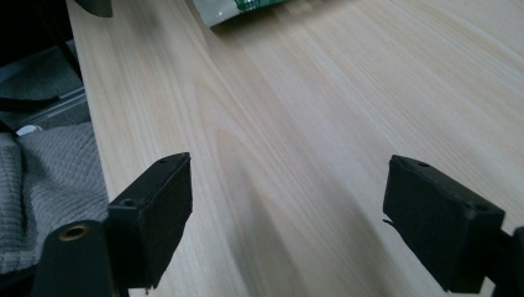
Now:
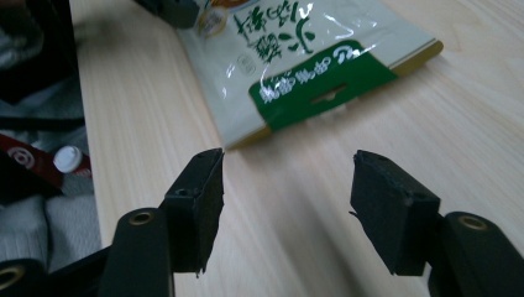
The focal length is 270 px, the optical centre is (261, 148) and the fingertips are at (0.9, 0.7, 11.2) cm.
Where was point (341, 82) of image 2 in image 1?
out of view
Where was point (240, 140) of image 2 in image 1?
[220, 22]
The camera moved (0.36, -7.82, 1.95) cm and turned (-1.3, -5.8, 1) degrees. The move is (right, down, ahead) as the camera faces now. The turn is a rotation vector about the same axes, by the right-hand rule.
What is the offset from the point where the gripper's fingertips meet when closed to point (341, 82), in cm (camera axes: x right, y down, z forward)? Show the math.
Match in image 1: out of view, so can't triangulate
Estimated depth ≈ 15.2 cm
Right of the camera = (x − centre x) × depth ÷ focal length = (341 − 261) × 15.2 ÷ 270 = 4.5 cm
Down from the camera = (y − centre y) × depth ÷ focal length = (82 − 148) × 15.2 ÷ 270 = -3.7 cm
Offset = (right, down, depth) − fingertips = (4.5, -3.7, 15.2) − (0.9, 0.7, 11.2) = (3.6, -4.4, 4.0) cm
Would closing now pinch that exact spot? no
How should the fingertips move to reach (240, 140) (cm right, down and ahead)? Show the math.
Match in image 1: (220, 22)
Lens distortion: small
With the camera's turn undone = (220, 22) rotated by (1.3, 5.8, -1) degrees = (245, 16)
Parallax in y = 16 − 140 = -124 px
Pixels from centre = 16 − 148 = -132 px
Depth = (focal length × move down − pixels from centre × move ahead) ÷ parallax = (270 × (-7.82) − (-132) × 1.95) ÷ (-124) = (-2111.4 − (-257.4)) ÷ (-124) = -1854 ÷ (-124) = 15.0 cm
Right of the camera = (x − centre x) × depth ÷ focal length = (240 − 261) × 15.0 ÷ 270 = -1.2 cm
Down from the camera = (y − centre y) × depth ÷ focal length = (140 − 148) × 15.0 ÷ 270 = -0.4 cm
Offset = (right, down, depth) − fingertips = (-1.2, -0.4, 15.0) − (0.9, 0.7, 11.2) = (-2.1, -1.1, 3.8) cm
Would closing now pinch that exact spot? no
